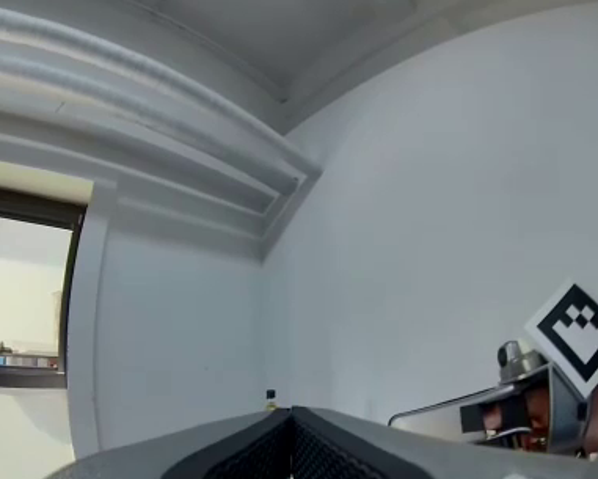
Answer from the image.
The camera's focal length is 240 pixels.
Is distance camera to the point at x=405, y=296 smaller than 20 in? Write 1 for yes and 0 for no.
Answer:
0
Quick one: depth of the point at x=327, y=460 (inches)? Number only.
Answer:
2.2
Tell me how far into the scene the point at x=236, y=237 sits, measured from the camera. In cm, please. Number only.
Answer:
143.6
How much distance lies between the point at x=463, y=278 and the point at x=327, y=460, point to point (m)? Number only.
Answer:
0.880
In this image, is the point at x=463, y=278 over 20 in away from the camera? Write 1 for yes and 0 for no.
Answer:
1
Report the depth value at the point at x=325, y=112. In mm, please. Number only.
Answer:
1509
